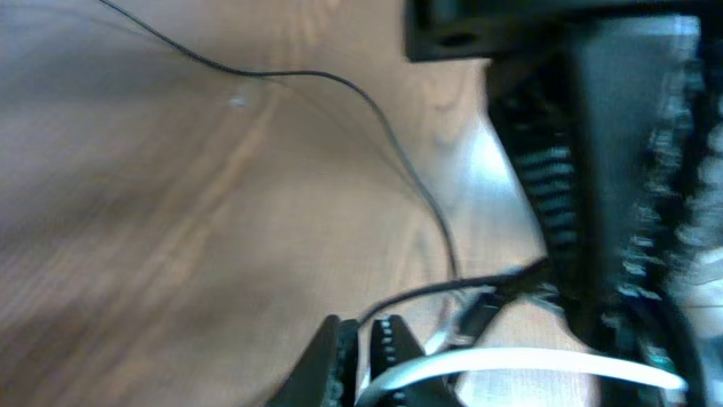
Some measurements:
sensor-to-surface at x=616, y=92 distance - 3 in
sensor-to-surface at x=132, y=55 distance - 15 in
sensor-to-surface at x=562, y=375 distance - 14 in
sensor-to-surface at x=244, y=292 distance - 12 in
sensor-to-surface at x=527, y=337 distance - 14 in
sensor-to-surface at x=221, y=198 distance - 13 in
lens-to-surface at x=641, y=213 distance - 3 in
